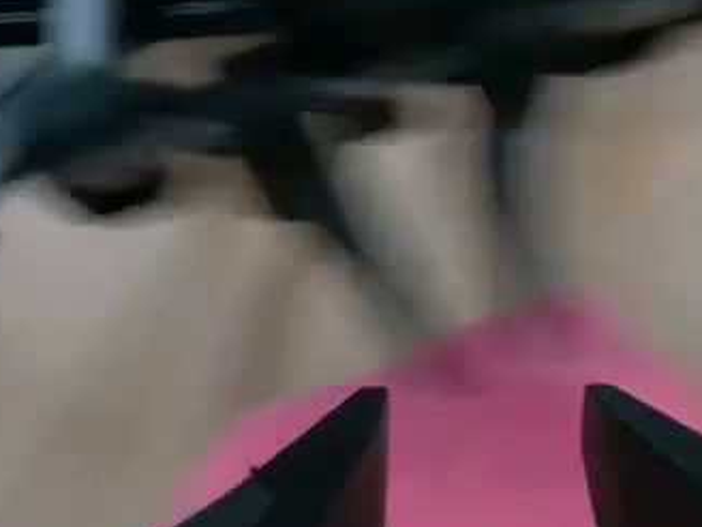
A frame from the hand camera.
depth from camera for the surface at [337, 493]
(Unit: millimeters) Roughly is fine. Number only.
71

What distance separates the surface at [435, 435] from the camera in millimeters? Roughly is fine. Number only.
218

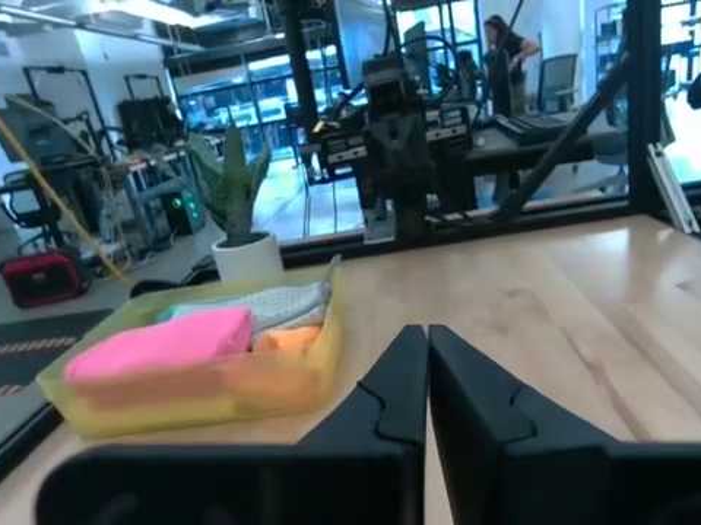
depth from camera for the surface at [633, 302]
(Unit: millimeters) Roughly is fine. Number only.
474

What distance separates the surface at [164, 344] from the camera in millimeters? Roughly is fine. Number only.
430

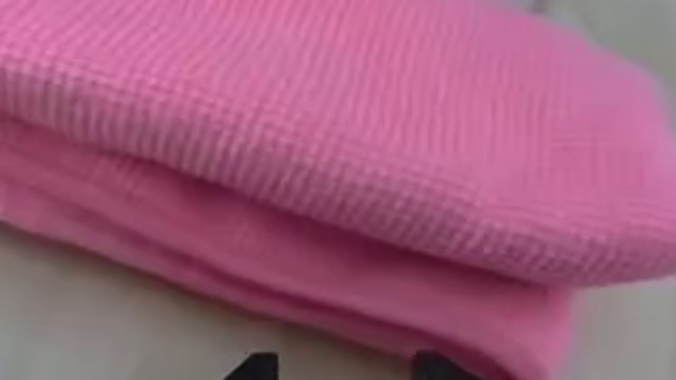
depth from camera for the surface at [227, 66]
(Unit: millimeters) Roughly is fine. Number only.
100

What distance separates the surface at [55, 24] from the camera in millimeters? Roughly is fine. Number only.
95

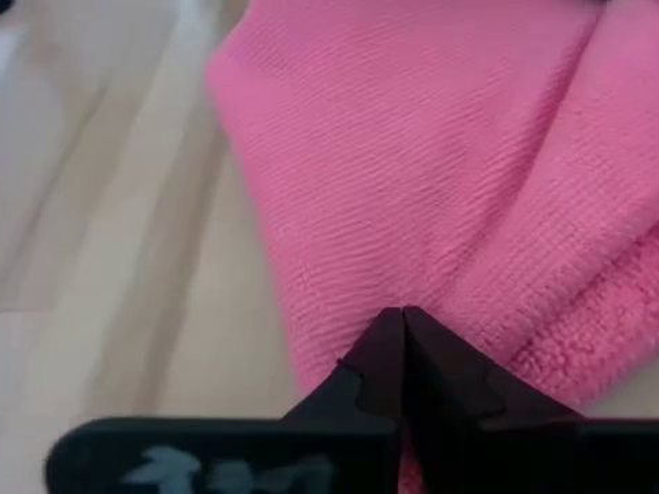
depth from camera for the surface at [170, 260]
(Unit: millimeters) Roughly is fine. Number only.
138

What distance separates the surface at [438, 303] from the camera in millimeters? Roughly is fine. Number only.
104

